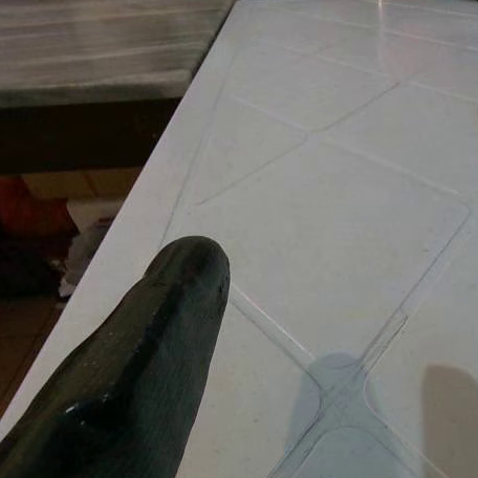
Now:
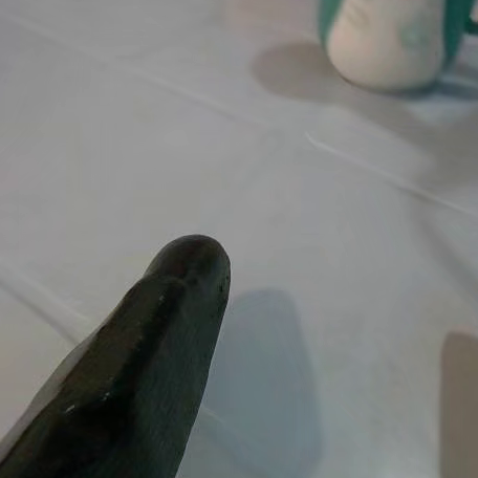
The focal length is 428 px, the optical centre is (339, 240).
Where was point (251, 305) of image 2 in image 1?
[454, 365]
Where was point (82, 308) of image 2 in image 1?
[313, 347]
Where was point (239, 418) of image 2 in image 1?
[453, 469]
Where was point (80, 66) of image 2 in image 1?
[291, 136]
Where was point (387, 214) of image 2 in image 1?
out of view
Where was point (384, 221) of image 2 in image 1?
out of view
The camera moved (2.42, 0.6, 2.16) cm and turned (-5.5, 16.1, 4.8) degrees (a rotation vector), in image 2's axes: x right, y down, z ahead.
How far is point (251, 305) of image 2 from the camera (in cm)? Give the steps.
Same point in image 1: (454, 365)
Lens distortion: small
Corrected for the turn = (454, 365) rotated by (5.5, -16.1, -4.8) degrees = (338, 313)
Shift in x = 338 - 251 = 87 px
Pixels from centre = 338 - 339 = -1 px
Depth = (focal length · move right - pixels from centre · move ahead) / shift = (428 · 2.42 - (-1) · 2.16) / 87 = (1035.76 - (-2.16)) / 87 = 1037.92 / 87 = 11.9 cm
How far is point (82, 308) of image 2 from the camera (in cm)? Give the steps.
Same point in image 1: (313, 347)
Lens distortion: small
Corrected for the turn = (313, 347) rotated by (5.5, -16.1, -4.8) degrees = (197, 316)
Shift in x = 197 - 82 = 115 px
Pixels from centre = 197 - 339 = -142 px
Depth = (focal length · move right - pixels from centre · move ahead) / shift = (428 · 2.42 - (-142) · 2.16) / 115 = (1035.76 - (-306.72)) / 115 = 1342.48 / 115 = 11.7 cm
